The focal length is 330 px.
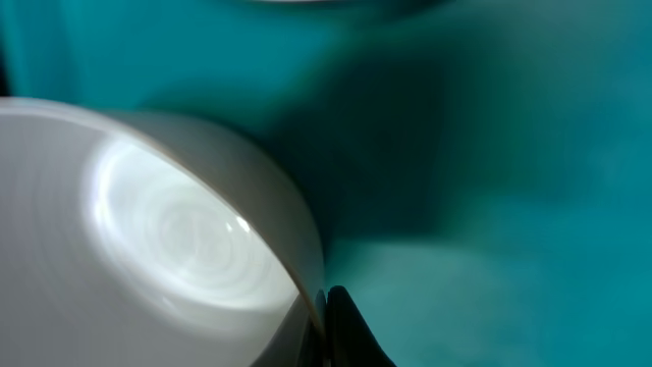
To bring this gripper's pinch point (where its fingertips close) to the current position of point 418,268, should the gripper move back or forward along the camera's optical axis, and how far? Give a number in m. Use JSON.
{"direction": "forward", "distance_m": 0.020}

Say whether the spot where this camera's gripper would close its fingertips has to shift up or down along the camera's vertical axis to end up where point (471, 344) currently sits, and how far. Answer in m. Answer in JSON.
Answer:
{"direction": "down", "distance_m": 0.024}

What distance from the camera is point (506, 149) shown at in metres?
0.094

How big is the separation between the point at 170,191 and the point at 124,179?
0.067ft

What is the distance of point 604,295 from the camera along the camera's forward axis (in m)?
0.099

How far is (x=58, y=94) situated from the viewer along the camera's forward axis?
5.33 inches

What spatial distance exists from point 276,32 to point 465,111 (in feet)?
0.201

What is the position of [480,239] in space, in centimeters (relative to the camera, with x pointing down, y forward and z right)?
(1.8, 10.5, 5.0)

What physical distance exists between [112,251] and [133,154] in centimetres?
4.4

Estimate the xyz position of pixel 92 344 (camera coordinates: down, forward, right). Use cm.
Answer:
(6.2, 12.6, -8.9)

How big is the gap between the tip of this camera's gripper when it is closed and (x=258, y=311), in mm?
49

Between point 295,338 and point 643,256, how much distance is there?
100mm

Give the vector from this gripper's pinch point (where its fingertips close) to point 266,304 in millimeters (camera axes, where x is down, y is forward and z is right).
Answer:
(14, 37, -22)

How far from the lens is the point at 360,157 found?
10.8cm

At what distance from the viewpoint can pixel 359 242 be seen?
118 millimetres

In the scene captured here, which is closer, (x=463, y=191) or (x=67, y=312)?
(x=463, y=191)

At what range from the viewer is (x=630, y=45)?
0.079m

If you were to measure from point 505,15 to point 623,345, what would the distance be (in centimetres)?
10.7

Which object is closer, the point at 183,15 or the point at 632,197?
the point at 632,197

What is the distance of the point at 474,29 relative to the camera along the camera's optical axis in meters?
0.087

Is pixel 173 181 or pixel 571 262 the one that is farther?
pixel 173 181

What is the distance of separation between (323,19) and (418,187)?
0.058m

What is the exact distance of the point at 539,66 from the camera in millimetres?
85

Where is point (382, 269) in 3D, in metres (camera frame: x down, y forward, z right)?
(0.031, 0.119, 0.021)

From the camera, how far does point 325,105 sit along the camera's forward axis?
105 millimetres
